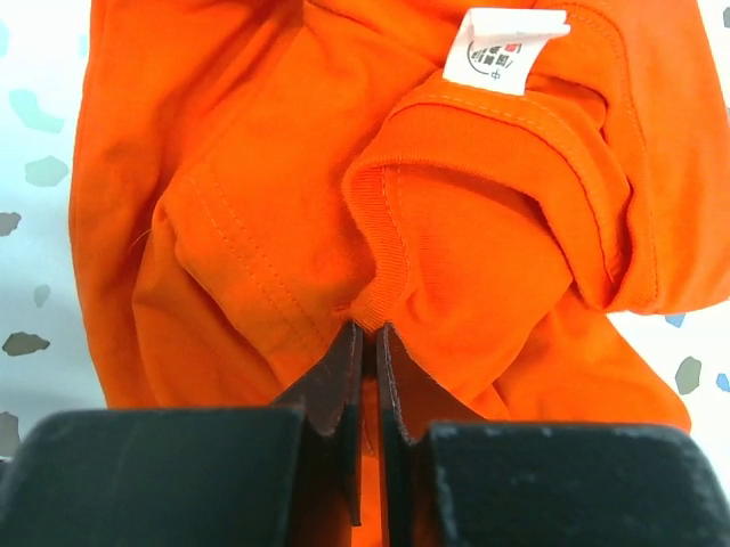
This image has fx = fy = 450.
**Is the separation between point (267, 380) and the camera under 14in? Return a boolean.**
True

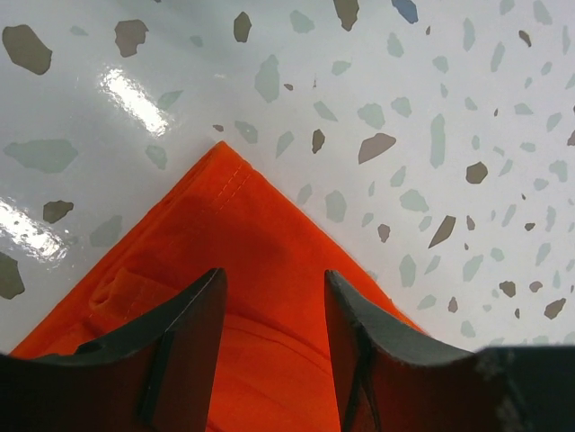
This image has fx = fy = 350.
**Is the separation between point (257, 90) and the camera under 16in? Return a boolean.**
True

